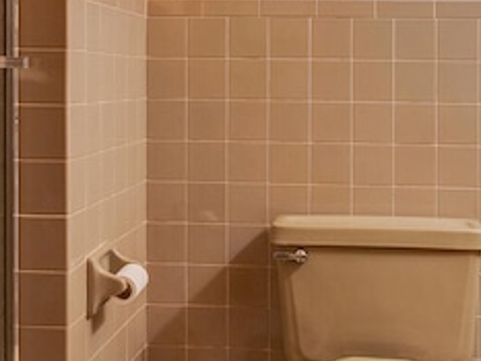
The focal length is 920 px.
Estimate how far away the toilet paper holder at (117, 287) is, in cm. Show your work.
Opposite edges: (100, 251), (100, 315)
Physical size ≈ 14.3 cm
Size in the image = 315 - 251 = 64 px
Depth = focal length * physical size / size in the image = 920 * 14.3 / 64 = 205.6 cm
